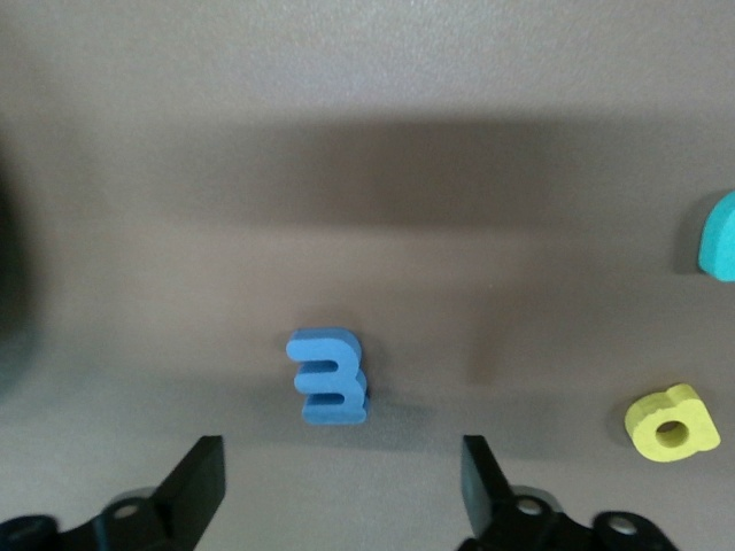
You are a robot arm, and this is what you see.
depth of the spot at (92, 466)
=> 19.4 centimeters
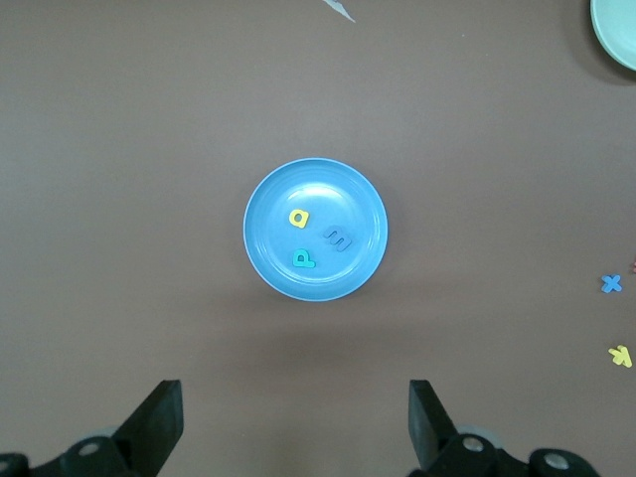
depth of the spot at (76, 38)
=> 53.2 centimeters
